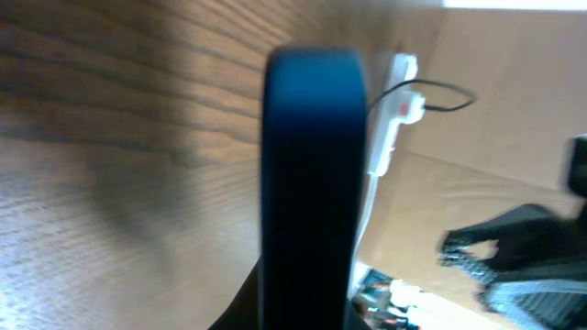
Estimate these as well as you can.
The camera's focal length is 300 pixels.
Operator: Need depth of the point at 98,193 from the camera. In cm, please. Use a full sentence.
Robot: Measured from the camera, the point at 98,193 is 12.5 cm away.
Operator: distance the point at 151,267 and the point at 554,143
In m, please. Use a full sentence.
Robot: Going straight from the point at 151,267 to the point at 554,143 covers 0.908 m.
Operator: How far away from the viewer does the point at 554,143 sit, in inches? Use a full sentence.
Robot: Relative to the camera, the point at 554,143 sits at a depth of 28.3 in.
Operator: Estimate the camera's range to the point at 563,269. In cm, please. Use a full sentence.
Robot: Looking through the camera, the point at 563,269 is about 15.9 cm away.
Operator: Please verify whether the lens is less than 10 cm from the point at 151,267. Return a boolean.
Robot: False
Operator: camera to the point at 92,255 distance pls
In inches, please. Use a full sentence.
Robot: The z-distance from the camera to the point at 92,255 is 5.1 in.
